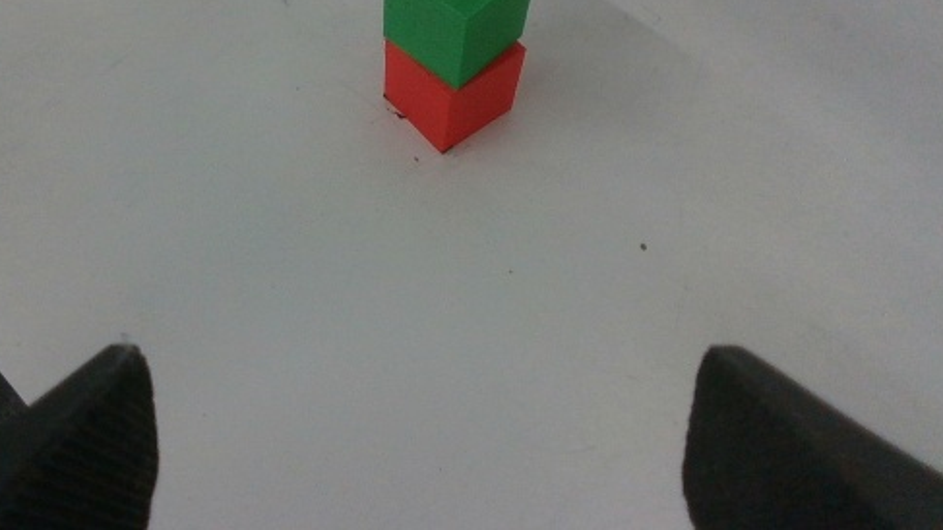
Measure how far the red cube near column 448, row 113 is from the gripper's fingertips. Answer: Roughly 32.3 centimetres.
